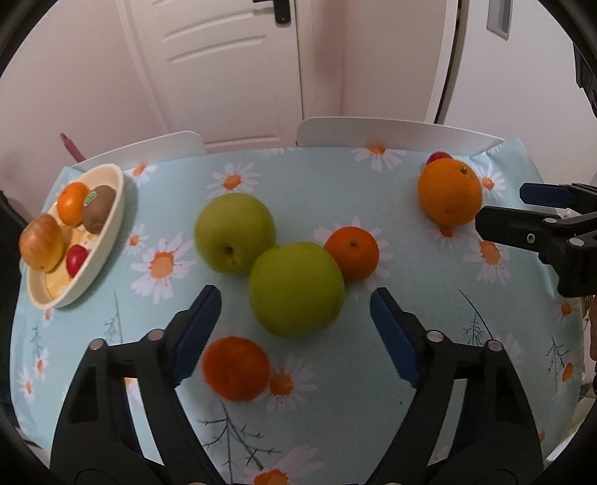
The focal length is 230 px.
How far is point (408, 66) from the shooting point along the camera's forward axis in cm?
27.4

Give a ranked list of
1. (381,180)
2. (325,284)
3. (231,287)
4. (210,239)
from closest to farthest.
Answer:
1. (325,284)
2. (210,239)
3. (231,287)
4. (381,180)

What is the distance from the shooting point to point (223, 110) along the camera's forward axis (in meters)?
1.025

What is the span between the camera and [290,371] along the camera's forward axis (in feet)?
0.392

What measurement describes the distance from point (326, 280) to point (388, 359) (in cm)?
7.3

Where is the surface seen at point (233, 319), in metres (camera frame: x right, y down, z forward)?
(-0.043, 0.061, 0.141)

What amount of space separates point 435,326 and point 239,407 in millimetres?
138

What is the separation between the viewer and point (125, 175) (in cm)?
23.8

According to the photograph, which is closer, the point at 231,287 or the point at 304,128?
the point at 231,287

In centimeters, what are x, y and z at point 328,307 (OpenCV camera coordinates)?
(1.5, 3.8, 10.4)

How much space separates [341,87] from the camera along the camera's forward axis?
3.020ft

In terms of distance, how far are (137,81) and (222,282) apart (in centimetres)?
125.1

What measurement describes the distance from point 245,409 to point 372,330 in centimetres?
9.5

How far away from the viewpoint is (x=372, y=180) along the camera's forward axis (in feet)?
0.669

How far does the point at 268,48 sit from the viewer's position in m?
0.762

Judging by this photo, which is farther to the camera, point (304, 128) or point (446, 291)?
point (304, 128)

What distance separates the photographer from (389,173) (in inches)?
8.17

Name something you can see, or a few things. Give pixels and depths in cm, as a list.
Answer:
- cream bowl (108, 239): 15.7 cm
- tangerine (351, 252): 13.1 cm
